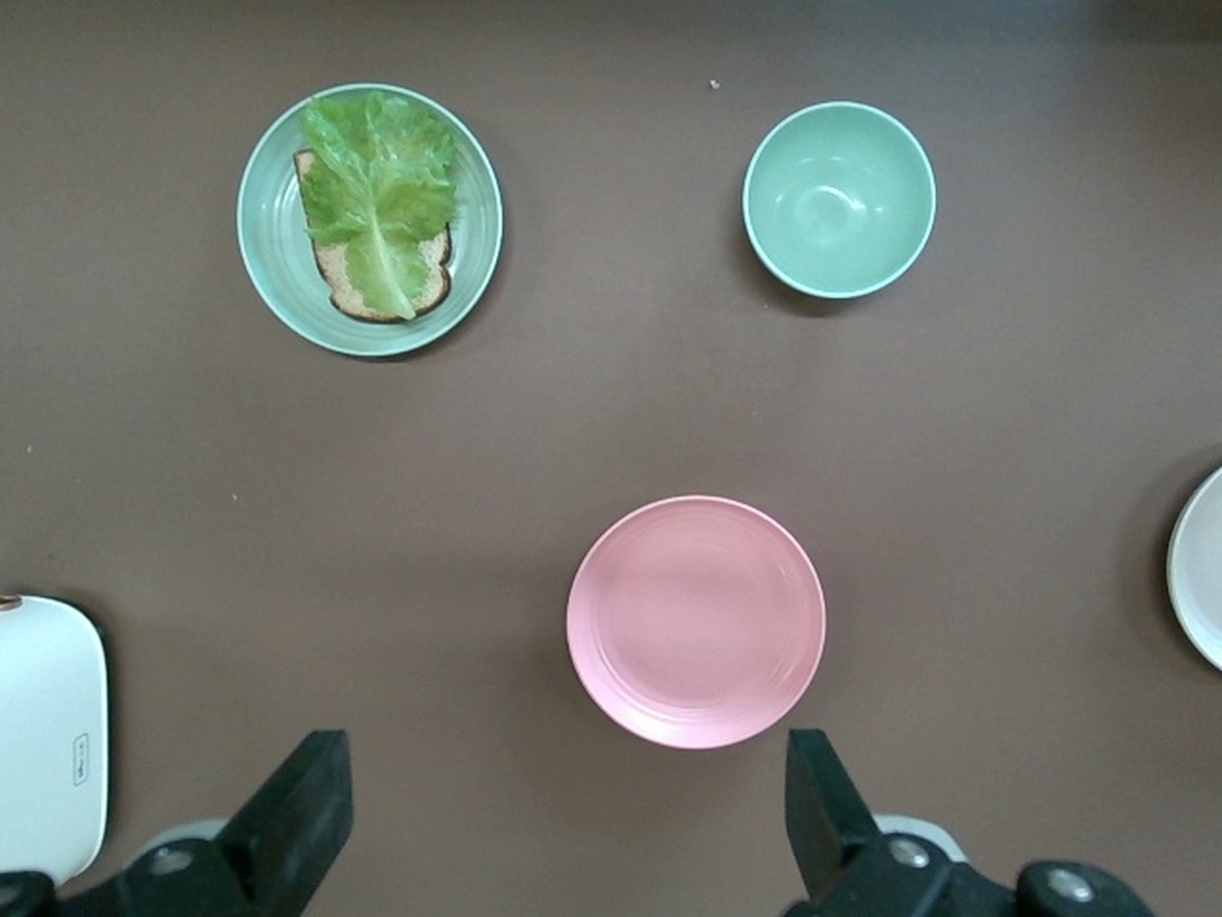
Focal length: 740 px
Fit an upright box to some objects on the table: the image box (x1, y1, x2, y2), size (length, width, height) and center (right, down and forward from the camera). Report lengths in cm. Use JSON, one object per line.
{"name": "green bowl", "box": [743, 101, 936, 298], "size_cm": [13.5, 13.4, 3.5], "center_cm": [16.6, -19.1, 55.1]}
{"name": "green bowl", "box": [237, 84, 504, 357], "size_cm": [20.1, 19.7, 1.9], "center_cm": [-18.3, -18.0, 57.0]}
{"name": "pink plate", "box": [567, 497, 825, 749], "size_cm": [19.4, 19.1, 2.2], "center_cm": [6.6, 12.8, 57.9]}

